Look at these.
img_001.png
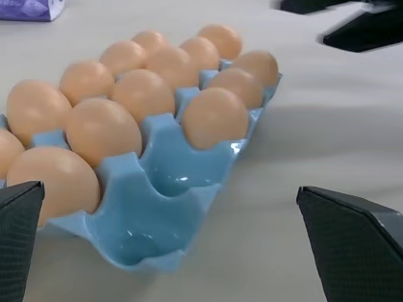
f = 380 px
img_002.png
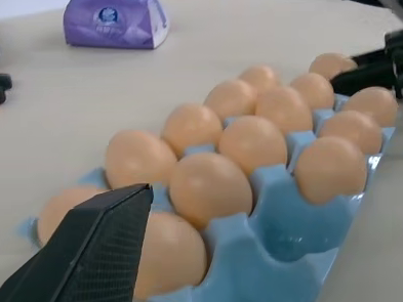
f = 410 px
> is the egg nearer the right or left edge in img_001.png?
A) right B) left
B
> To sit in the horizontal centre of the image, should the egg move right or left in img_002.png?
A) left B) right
A
